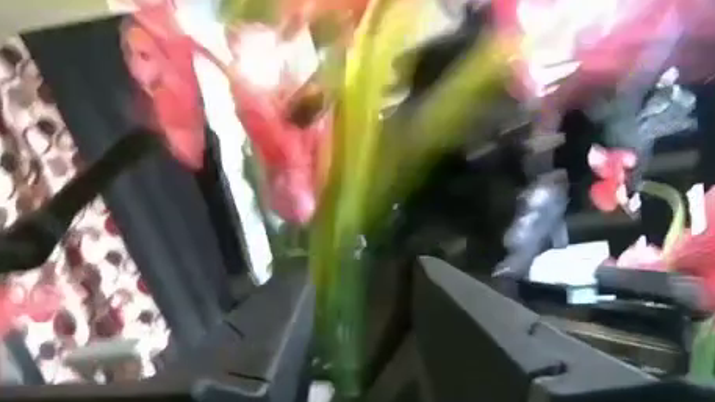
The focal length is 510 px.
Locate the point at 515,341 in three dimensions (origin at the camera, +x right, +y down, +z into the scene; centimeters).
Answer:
(2.1, 1.9, 7.1)

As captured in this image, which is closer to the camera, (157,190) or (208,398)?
(208,398)

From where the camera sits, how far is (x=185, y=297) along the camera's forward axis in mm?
2541

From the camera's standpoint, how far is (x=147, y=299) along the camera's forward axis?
2.363 m

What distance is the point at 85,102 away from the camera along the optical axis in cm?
221.3

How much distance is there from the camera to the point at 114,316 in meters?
2.218

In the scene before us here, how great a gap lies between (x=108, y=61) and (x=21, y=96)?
1.303ft

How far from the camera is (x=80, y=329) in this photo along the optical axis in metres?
2.082

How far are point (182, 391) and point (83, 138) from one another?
2534 millimetres

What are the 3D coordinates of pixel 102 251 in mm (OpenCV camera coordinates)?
(-1152, 227, 2216)

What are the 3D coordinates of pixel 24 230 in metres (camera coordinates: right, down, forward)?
(-0.423, 0.038, 0.614)

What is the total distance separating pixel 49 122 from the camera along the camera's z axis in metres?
2.129

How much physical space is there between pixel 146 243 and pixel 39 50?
0.979 metres

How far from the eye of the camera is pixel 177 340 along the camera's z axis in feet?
8.168

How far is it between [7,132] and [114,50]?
58.7 cm

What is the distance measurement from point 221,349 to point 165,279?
2.597 meters

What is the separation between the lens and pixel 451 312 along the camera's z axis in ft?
0.288

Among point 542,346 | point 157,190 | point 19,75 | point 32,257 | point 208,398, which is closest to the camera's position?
point 208,398

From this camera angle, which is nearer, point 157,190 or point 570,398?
point 570,398

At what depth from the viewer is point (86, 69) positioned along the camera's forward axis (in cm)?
220.0

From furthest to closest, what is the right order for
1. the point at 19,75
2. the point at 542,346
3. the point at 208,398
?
the point at 19,75, the point at 542,346, the point at 208,398

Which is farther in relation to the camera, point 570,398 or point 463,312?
point 463,312

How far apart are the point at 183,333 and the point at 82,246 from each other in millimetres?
688
